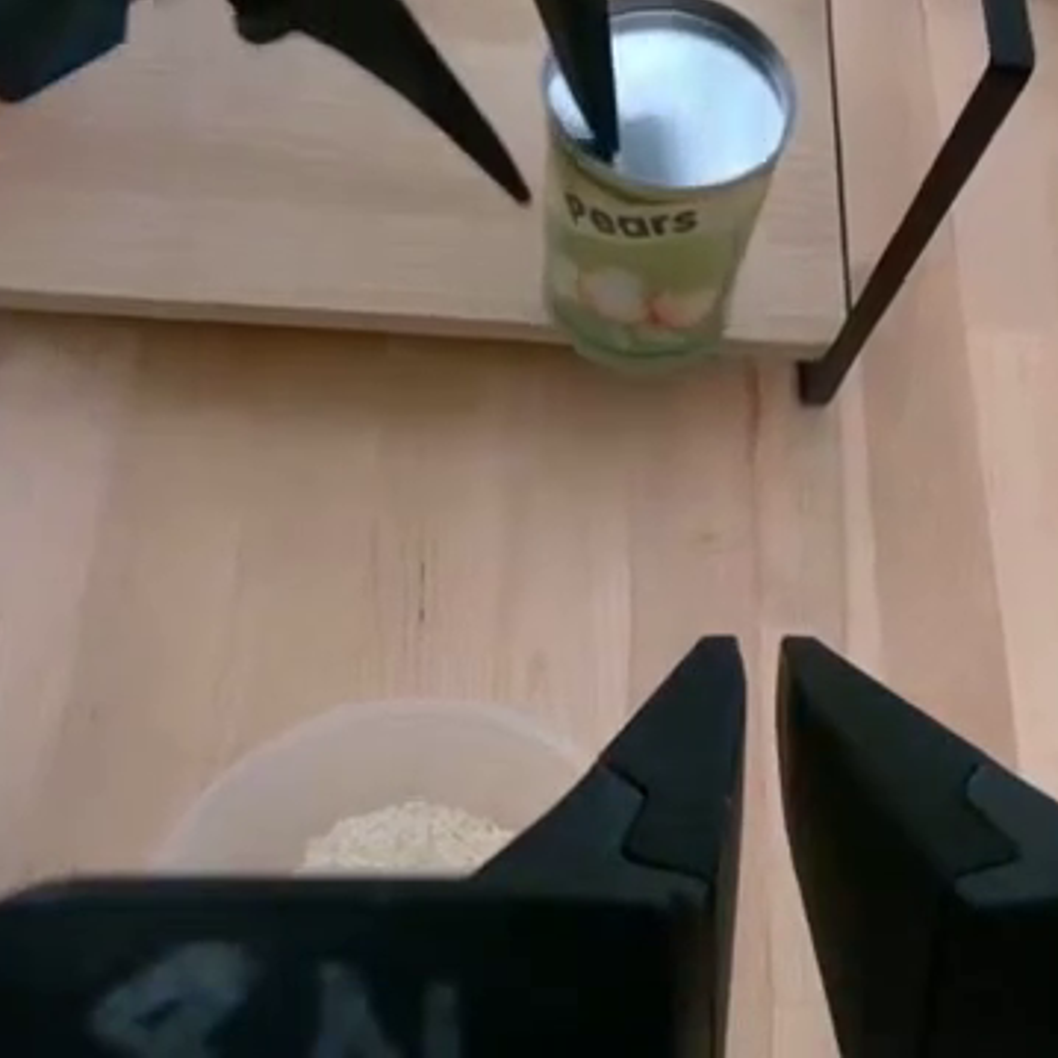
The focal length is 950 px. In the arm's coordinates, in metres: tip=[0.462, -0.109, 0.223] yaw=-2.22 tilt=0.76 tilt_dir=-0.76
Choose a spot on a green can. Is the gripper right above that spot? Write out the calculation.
Green can: pixel (649, 216)
Where the gripper would land: (632, 845)
Error right in the image ≈ -0.008 m
Error up in the image ≈ 0.152 m
Image right, in the arm's axes = (cos(yaw), sin(yaw)) = (cos(-2.22), sin(-2.22)) = (-0.605, -0.797)
Image up, in the arm's axes = (-sin(yaw), cos(yaw)) = (0.797, -0.605)
Move = error right × image right + error up × image up = -0.008 × (-0.605, -0.797) + 0.152 × (0.797, -0.605) = (0.126, -0.086) m
Target = tip + move = (0.462, -0.109) + (0.126, -0.086) = (0.588, -0.195) m
Distance to move = √(0.126² + (-0.086)²) = 0.153 m
Lined up (within 0.02 m)? 0.153 ≥ 0.02, so no
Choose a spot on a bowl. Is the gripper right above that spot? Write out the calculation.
Bowl: pixel (381, 752)
Where the gripper would land: (632, 845)
Error right in the image ≈ -0.080 m
Error up in the image ≈ 0.024 m
Image right, in the arm's axes = (cos(yaw), sin(yaw)) = (cos(-2.22), sin(-2.22)) = (-0.605, -0.797)
Image up, in the arm's axes = (-sin(yaw), cos(yaw)) = (0.797, -0.605)
Move = error right × image right + error up × image up = -0.080 × (-0.605, -0.797) + 0.024 × (0.797, -0.605) = (0.068, 0.049) m
Target = tip + move = (0.462, -0.109) + (0.068, 0.049) = (0.530, -0.060) m
Distance to move = √(0.068² + 0.049²) = 0.084 m
Lined up (within 0.02 m)? 0.084 ≥ 0.02, so no
